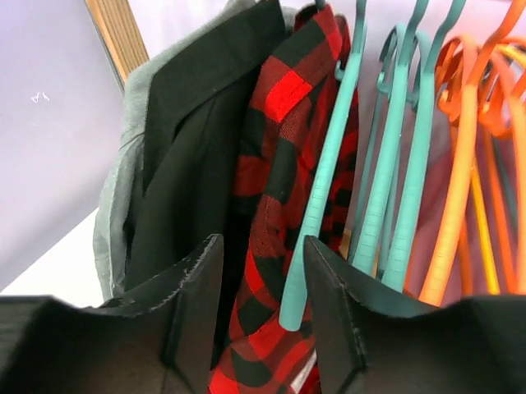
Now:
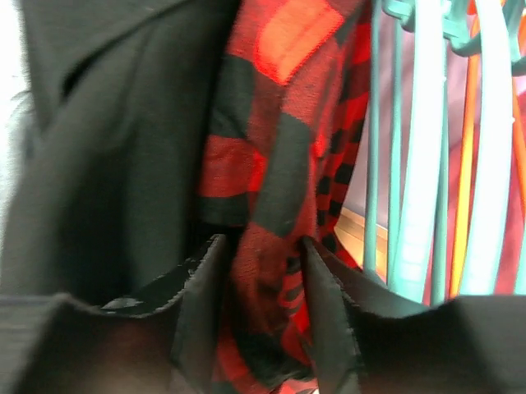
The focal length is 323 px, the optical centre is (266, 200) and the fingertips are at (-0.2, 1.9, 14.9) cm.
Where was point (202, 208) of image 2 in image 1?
[235, 203]
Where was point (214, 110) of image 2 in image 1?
[241, 140]
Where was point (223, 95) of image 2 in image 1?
[247, 131]
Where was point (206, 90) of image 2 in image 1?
[238, 129]
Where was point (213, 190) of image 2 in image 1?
[241, 191]
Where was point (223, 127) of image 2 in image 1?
[247, 150]
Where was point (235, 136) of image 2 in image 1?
[254, 155]
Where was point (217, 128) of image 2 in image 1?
[243, 151]
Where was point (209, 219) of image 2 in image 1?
[239, 211]
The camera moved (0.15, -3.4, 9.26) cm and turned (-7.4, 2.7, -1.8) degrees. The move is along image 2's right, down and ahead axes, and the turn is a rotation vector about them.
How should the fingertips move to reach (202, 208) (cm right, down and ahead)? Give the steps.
Match in image 1: (235, 203)
Lens distortion: small
With the camera's turn undone = (235, 203) rotated by (7.4, -2.7, 1.8) degrees = (220, 160)
Disparity in y = 160 − 208 = -48 px
Pixels from centre = 160 − 200 = -40 px
Depth = (focal length × move down − pixels from centre × move ahead) ÷ disparity = (323 × (-3.4) − (-40) × 9.26) ÷ (-48) = (-1098.2 − (-370.4)) ÷ (-48) = -727.8 ÷ (-48) = 15.2 cm
Right of the camera = (x − centre x) × depth ÷ focal length = (202 − 266) × 15.2 ÷ 323 = -3.0 cm
Down from the camera = (y − centre y) × depth ÷ focal length = (208 − 200) × 15.2 ÷ 323 = 0.4 cm
Offset = (right, down, depth) − fingertips = (-3.0, 0.4, 15.2) − (-0.2, 1.9, 14.9) = (-2.8, -1.5, 0.3) cm
Between the fingers? maybe
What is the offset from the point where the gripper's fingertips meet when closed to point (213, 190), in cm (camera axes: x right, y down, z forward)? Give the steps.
Match in image 1: (241, 191)
Lens distortion: small
With the camera's turn undone = (241, 191) rotated by (7.4, -2.7, 1.8) degrees = (226, 148)
Disparity in y = 148 − 190 = -42 px
Pixels from centre = 148 − 200 = -52 px
Depth = (focal length × move down − pixels from centre × move ahead) ÷ disparity = (323 × (-3.4) − (-52) × 9.26) ÷ (-42) = (-1098.2 − (-481.52)) ÷ (-42) = -616.68 ÷ (-42) = 14.7 cm
Right of the camera = (x − centre x) × depth ÷ focal length = (213 − 266) × 14.7 ÷ 323 = -2.4 cm
Down from the camera = (y − centre y) × depth ÷ focal length = (190 − 200) × 14.7 ÷ 323 = -0.5 cm
Offset = (right, down, depth) − fingertips = (-2.4, -0.5, 14.7) − (-0.2, 1.9, 14.9) = (-2.2, -2.4, -0.2) cm
Between the fingers? no
